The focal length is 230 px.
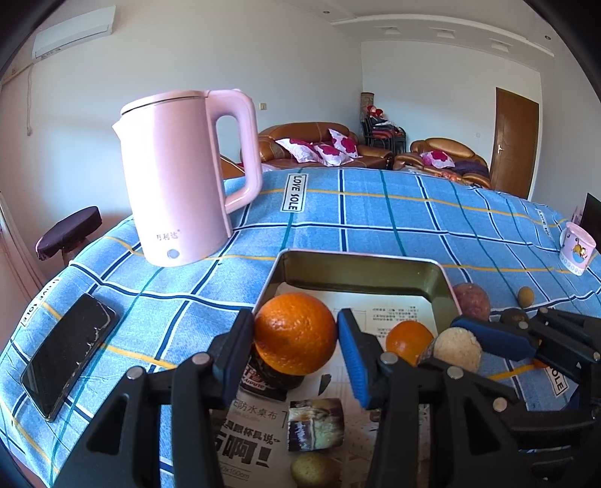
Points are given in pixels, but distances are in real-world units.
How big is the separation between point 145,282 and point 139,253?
0.079m

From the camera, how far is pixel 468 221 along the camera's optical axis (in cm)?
31.5

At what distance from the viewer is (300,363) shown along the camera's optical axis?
10.6 centimetres

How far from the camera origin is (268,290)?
17.5 cm

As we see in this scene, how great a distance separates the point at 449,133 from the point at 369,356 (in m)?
4.378

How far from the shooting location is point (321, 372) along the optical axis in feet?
0.497

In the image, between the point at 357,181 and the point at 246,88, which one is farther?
the point at 246,88

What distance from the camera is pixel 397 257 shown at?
188 millimetres

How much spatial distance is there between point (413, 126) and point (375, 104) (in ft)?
2.832

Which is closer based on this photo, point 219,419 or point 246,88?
point 219,419

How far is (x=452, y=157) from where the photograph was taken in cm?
271.3

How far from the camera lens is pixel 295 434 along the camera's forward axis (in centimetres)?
9.0

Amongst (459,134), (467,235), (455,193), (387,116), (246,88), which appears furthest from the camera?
(387,116)

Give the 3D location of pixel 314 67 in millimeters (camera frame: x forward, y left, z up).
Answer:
(2503, -306, 2772)

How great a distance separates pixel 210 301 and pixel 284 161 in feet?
6.933

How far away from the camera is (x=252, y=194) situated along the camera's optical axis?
30.0 cm

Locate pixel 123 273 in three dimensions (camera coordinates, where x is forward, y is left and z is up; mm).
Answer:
(247, 231, -22)
